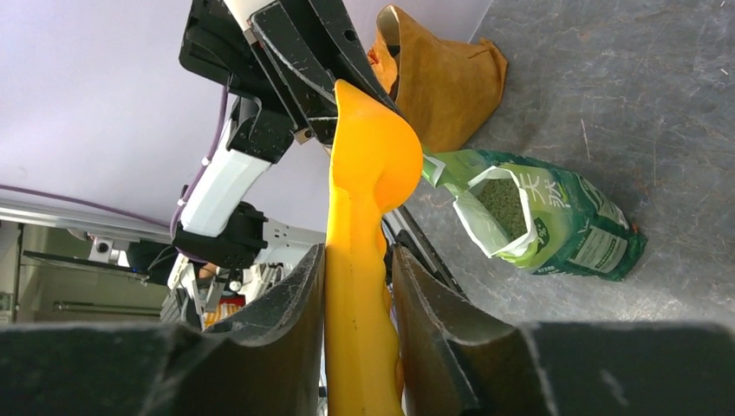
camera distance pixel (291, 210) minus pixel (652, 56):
51.8cm
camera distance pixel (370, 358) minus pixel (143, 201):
-74.4cm
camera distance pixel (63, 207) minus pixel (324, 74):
54.9cm
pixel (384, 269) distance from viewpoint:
13.1cm
